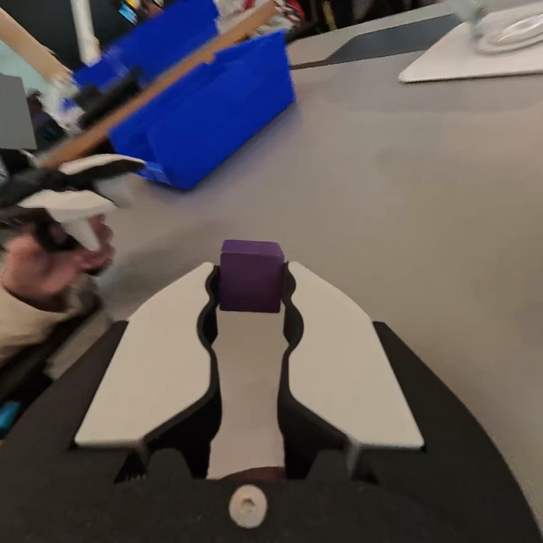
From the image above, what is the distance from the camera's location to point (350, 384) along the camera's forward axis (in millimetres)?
74

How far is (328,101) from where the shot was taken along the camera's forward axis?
1.701 ft

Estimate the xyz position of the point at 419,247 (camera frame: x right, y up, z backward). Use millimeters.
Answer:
(114, 16, -251)

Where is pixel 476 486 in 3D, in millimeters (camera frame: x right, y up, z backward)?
(36, -39, -55)

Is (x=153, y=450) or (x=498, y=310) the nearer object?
(x=153, y=450)

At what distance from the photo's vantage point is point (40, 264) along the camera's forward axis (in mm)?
337

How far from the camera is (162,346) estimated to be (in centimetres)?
8.1

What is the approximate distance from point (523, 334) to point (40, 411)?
22.5 centimetres

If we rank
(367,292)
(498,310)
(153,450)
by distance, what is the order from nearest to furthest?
1. (153,450)
2. (498,310)
3. (367,292)

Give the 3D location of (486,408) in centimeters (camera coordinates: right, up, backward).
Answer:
(11.0, -7.2, -16.4)

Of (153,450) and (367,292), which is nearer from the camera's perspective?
(153,450)

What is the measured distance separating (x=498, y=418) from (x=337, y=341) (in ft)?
0.430

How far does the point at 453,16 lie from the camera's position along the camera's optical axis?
0.545 m

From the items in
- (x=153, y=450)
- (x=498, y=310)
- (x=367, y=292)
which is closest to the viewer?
(x=153, y=450)

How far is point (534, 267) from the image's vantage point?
20.7 centimetres

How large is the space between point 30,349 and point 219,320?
1.103 feet

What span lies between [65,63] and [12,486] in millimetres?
4191

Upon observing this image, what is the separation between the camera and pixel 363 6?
3.068m

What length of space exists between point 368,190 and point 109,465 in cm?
31.9

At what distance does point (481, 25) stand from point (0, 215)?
0.607 m

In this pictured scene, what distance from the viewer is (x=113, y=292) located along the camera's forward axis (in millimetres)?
383

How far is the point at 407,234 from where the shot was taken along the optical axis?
0.869ft
